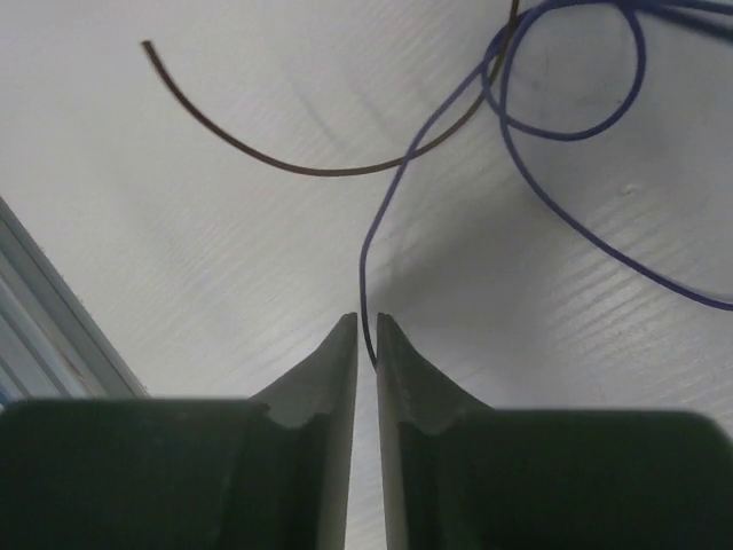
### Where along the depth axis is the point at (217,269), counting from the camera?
6.8 in

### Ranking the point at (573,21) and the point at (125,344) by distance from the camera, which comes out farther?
The point at (125,344)

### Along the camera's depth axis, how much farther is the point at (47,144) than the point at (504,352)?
1.5 in

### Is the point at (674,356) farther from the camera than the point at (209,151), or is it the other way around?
The point at (209,151)

